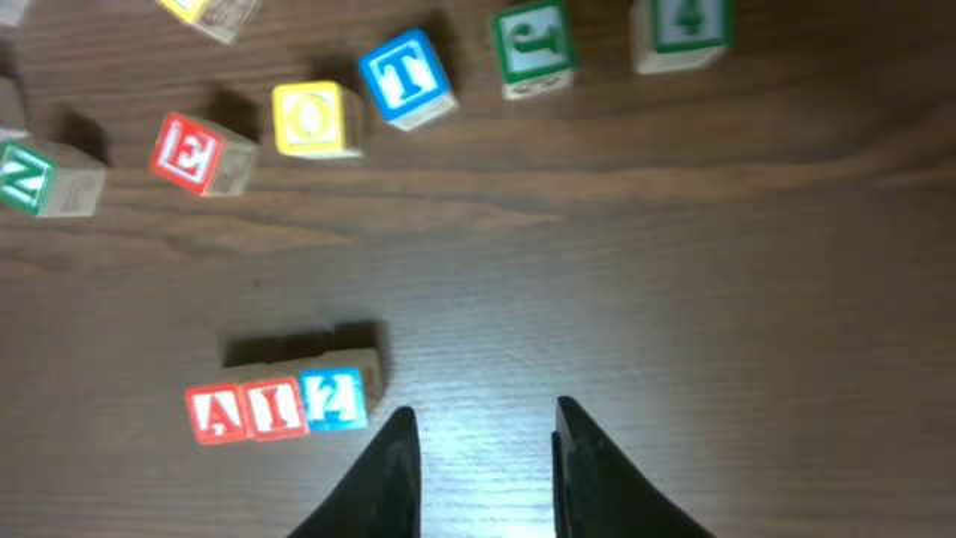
Prompt: How far is the wooden block at pixel <317, 109> laterally from where the fingertips are?
(A) left: 6.9 cm (B) right: 6.9 cm
Response: (A)

Prompt: In the approach direction, what's the distance between the fingertips and the cube at pixel <681, 29>?
(A) 14.2 cm (B) 7.3 cm
Response: (A)

Prompt: How far does the TCP still need to travel forward to reach the level of the wooden block at pixel <317, 109>?
(A) 7.3 cm (B) 10.4 cm (C) 5.1 cm (D) 14.9 cm
Response: (D)

Prompt: Is the cube at pixel <681, 29> to the gripper's left or to its right?
(A) left (B) right
Response: (B)

Prompt: quick one: wrist camera frame, up or down for the fingers to point at the cube at pixel <681, 29>
(A) up (B) down
Response: (A)

